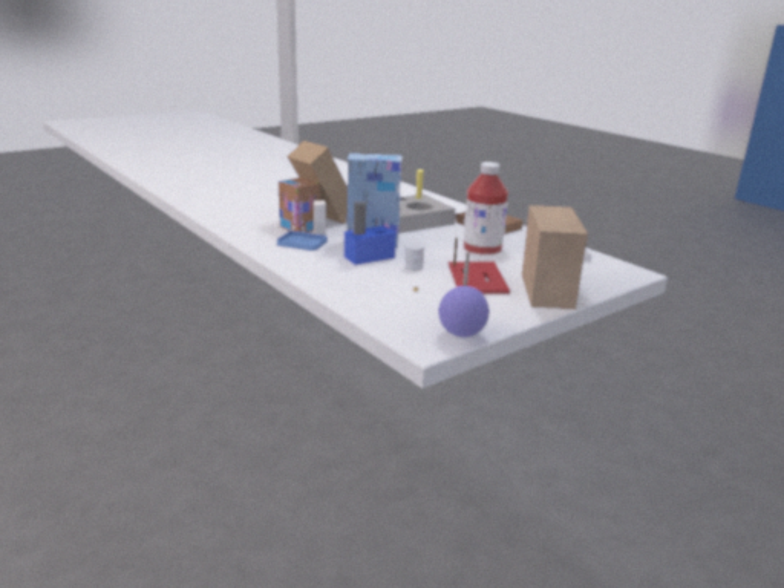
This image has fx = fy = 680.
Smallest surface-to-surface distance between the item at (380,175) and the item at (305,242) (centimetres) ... 3.6
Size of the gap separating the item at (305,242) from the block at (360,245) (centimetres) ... 5.6
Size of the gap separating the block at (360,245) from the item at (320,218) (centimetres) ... 10.2
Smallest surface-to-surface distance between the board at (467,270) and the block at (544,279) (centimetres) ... 2.6
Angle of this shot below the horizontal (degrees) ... 24
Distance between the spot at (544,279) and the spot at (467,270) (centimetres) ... 11.6
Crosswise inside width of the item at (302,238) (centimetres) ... 5.5
